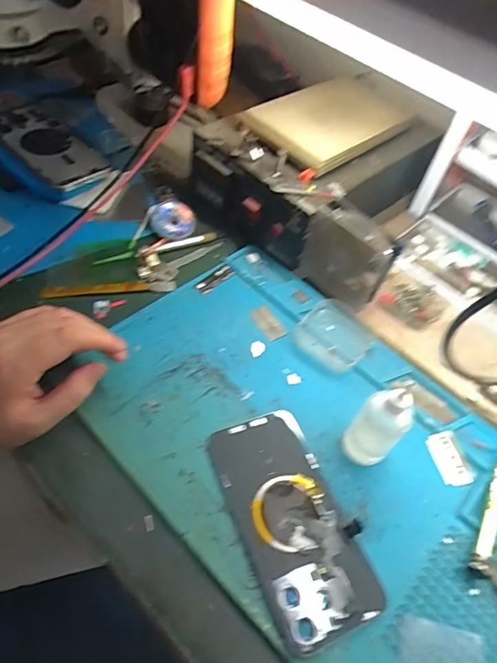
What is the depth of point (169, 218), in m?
0.50
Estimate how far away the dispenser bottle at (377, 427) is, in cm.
34.2
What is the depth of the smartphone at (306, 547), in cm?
33.1
